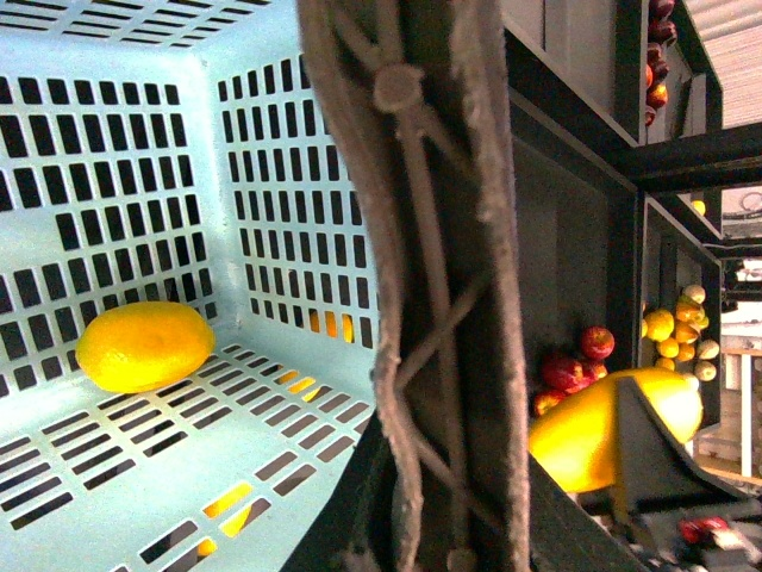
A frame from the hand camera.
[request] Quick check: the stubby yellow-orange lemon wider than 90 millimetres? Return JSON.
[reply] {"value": false}
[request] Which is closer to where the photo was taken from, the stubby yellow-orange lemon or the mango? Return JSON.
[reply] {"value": "mango"}
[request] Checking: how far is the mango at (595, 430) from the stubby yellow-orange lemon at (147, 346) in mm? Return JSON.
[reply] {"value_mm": 244}
